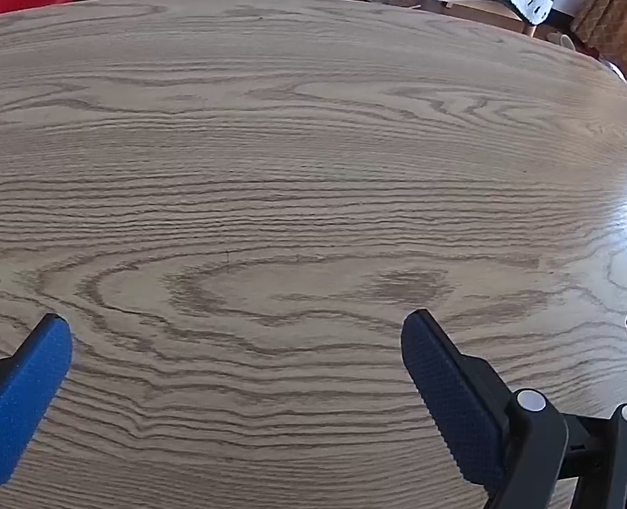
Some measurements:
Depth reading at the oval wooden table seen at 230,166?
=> About 26.4 centimetres.
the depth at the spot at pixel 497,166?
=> About 31.5 centimetres.
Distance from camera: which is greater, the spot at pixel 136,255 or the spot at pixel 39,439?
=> The spot at pixel 136,255.
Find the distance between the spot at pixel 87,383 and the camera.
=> About 17.5 centimetres.
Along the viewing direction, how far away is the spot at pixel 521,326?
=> About 23.9 centimetres.
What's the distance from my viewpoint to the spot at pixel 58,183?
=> About 23.1 centimetres.
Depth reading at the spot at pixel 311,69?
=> About 34.0 centimetres.
